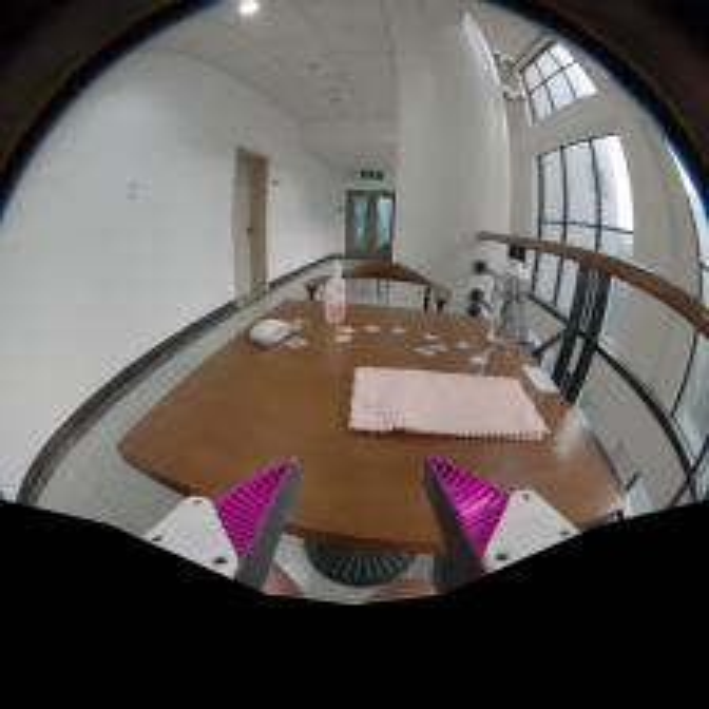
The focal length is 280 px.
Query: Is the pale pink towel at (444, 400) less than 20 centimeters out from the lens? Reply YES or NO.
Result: NO
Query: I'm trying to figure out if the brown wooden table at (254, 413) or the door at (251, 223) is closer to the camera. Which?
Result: The brown wooden table is closer.
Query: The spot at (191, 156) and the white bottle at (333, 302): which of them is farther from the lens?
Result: The spot at (191, 156), by depth.
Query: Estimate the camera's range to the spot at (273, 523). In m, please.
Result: I'd say 0.097 meters.
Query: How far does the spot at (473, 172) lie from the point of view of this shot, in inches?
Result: The spot at (473, 172) sits about 51.1 inches away.
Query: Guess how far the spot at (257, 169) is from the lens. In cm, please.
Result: Estimated at 304.3 centimeters.
